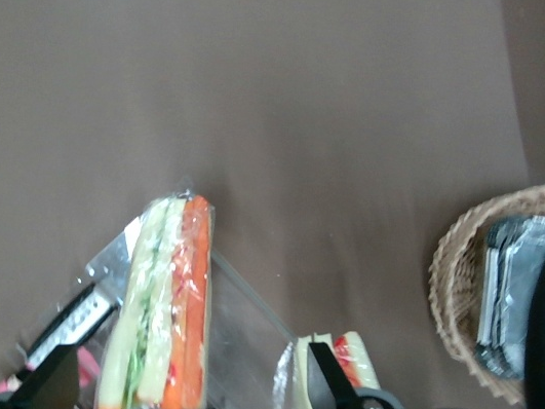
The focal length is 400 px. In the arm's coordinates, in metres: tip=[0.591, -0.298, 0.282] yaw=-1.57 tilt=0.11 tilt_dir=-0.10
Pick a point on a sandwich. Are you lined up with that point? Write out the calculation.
Sandwich: at (158, 313)
Spot straight below the gripper: (204, 298)
Error right in the picture ≈ -0.024 m
Error up in the picture ≈ -0.004 m
Picture right, in the arm's axes = (cos(yaw), sin(yaw)) = (cos(-1.57), sin(-1.57)) = (0.001, -1.000)
Picture up, in the arm's axes = (-sin(yaw), cos(yaw)) = (1.000, 0.001)
Move = error right × picture right + error up × picture up = -0.024 × (0.001, -1.000) + (-0.004) × (1.000, 0.001) = (-0.004, 0.024) m
Target = tip + move = (0.591, -0.298) + (-0.004, 0.024) = (0.587, -0.274) m
Distance to move = √((-0.004)² + 0.024²) = 0.024 m
Lined up (within 0.02 m)? 0.024 ≥ 0.02, so no
